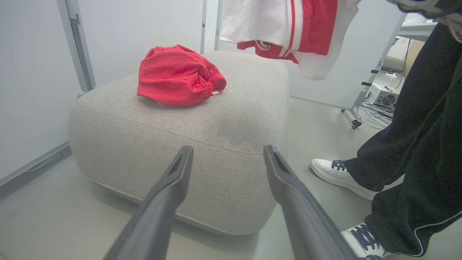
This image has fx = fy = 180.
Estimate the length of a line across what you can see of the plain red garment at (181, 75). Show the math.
True span ≈ 18.9 cm
Opposite edges: (139, 71), (225, 80)
Span in the image = √((225 - 139)² + (80 - 71)²) = 86 px
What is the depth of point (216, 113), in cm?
37.8
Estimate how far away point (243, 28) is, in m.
0.216
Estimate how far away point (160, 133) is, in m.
0.344
